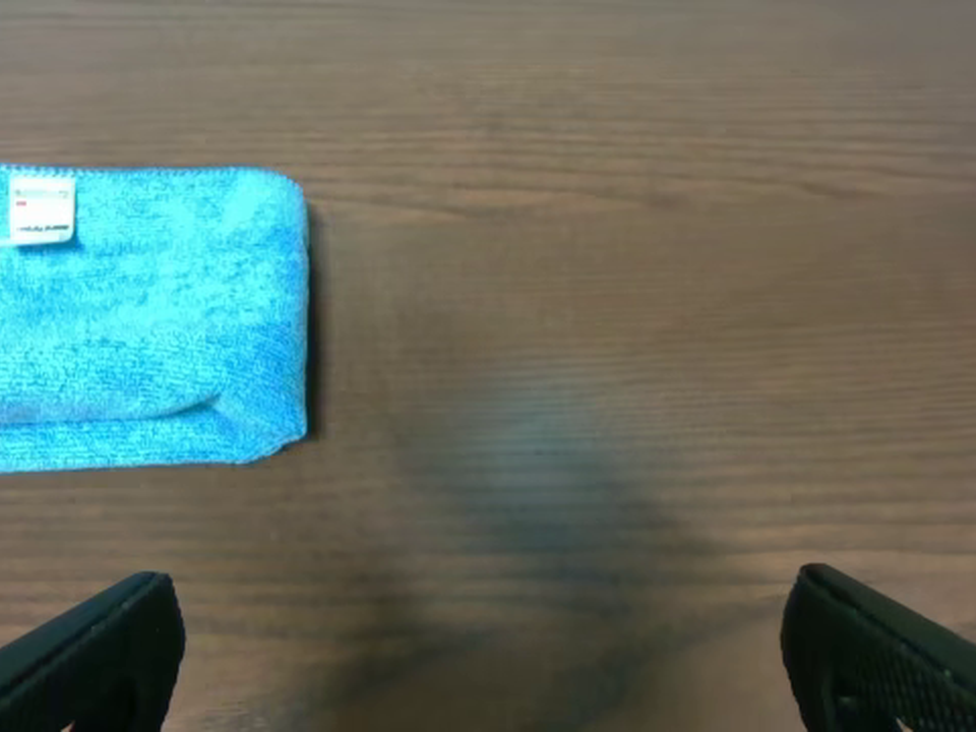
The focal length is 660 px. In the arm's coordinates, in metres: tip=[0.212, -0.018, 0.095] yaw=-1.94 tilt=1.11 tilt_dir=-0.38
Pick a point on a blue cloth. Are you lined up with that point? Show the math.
Blue cloth: at (96, 352)
Where the gripper would land if lowered straight down: (454, 726)
Offset right in the picture ≈ -0.118 m
Offset up in the picture ≈ 0.100 m
Picture right, in the arm's axes = (cos(yaw), sin(yaw)) = (cos(-1.94), sin(-1.94)) = (-0.361, -0.933)
Picture up, in the arm's axes = (-sin(yaw), cos(yaw)) = (0.933, -0.361)
Move = offset right × picture right + offset up × picture up = -0.118 × (-0.361, -0.933) + 0.100 × (0.933, -0.361) = (0.136, 0.074) m
Goal = tip + move = (0.212, -0.018) + (0.136, 0.074) = (0.348, 0.056) m
Length of the move = √(0.136² + 0.074²) = 0.155 m
Lined up (within 0.02 m)? 0.155 ≥ 0.02, so no
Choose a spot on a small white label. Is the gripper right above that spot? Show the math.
Small white label: at (43, 196)
Where the gripper would land if lowered straight down: (454, 726)
Offset right in the picture ≈ -0.159 m
Offset up in the picture ≈ 0.169 m
Picture right, in the arm's axes = (cos(yaw), sin(yaw)) = (cos(-1.94), sin(-1.94)) = (-0.361, -0.933)
Picture up, in the arm's axes = (-sin(yaw), cos(yaw)) = (0.933, -0.361)
Move = offset right × picture right + offset up × picture up = -0.159 × (-0.361, -0.933) + 0.169 × (0.933, -0.361) = (0.215, 0.087) m
Goal = tip + move = (0.212, -0.018) + (0.215, 0.087) = (0.427, 0.069) m
Length of the move = √(0.215² + 0.087²) = 0.232 m
Lined up (within 0.02 m)? 0.232 ≥ 0.02, so no
